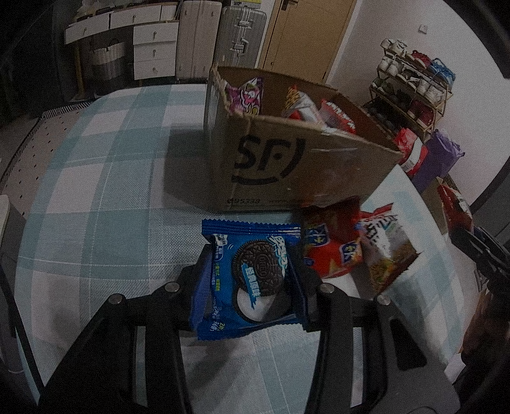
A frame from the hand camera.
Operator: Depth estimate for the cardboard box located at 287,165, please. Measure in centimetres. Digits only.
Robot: 12.8
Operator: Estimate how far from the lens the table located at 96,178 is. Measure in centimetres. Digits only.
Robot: 17.1
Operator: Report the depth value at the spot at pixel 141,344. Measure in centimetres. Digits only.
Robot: 9.6
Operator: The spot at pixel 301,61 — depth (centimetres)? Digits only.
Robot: 176.5
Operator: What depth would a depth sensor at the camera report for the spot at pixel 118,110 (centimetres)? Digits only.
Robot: 25.9
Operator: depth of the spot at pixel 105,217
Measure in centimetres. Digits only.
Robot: 14.9
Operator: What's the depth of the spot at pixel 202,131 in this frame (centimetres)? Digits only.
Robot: 25.6
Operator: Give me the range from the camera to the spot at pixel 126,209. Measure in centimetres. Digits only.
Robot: 16.0
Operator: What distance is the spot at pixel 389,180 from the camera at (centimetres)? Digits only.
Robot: 30.0
